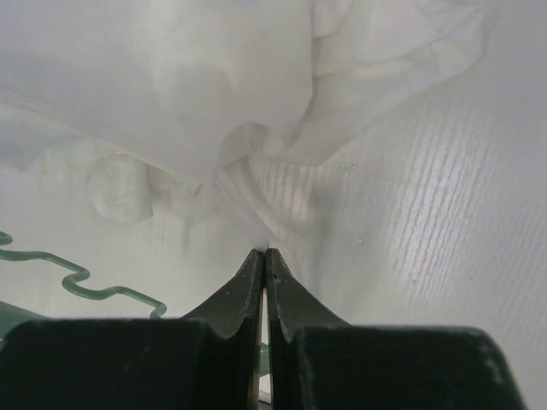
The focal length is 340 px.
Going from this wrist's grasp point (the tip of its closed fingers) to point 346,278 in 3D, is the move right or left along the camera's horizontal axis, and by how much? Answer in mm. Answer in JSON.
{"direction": "right", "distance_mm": 49}

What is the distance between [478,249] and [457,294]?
0.03 m

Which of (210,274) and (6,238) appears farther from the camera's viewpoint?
(6,238)

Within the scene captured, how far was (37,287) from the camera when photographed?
0.922 feet

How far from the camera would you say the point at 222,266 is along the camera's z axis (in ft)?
0.75

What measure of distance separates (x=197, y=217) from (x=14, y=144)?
0.14 metres

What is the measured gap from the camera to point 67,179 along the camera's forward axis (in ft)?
0.81

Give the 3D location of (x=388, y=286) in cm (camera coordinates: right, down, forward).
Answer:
(7.0, 4.8, 20.4)

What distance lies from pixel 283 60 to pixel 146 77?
0.08 meters

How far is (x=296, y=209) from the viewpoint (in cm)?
20.8

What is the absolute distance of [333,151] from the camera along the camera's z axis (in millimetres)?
192

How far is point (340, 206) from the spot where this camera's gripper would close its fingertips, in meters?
0.07

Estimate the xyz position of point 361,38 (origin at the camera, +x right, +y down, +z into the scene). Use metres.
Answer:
(0.044, -0.085, 0.166)

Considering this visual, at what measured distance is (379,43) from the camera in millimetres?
168

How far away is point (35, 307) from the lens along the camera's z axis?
0.29 metres

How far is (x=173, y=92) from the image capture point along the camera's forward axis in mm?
190

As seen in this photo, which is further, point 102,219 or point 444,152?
point 102,219

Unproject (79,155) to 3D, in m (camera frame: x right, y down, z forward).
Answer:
(-0.123, -0.034, 0.211)

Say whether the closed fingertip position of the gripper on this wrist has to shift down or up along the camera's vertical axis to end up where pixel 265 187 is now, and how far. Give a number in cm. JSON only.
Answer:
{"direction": "up", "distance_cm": 3.3}

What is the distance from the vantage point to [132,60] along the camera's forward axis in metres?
0.19

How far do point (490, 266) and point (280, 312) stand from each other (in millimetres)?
162

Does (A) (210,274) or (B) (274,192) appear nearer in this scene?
(B) (274,192)

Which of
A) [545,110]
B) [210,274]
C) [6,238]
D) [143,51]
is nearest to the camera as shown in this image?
[545,110]

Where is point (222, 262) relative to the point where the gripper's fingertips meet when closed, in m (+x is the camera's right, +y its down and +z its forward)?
(-0.031, 0.017, 0.080)

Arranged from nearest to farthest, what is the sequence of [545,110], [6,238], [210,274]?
[545,110] < [210,274] < [6,238]

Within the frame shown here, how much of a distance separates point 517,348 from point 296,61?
0.671 ft

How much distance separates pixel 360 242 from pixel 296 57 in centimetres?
11.0
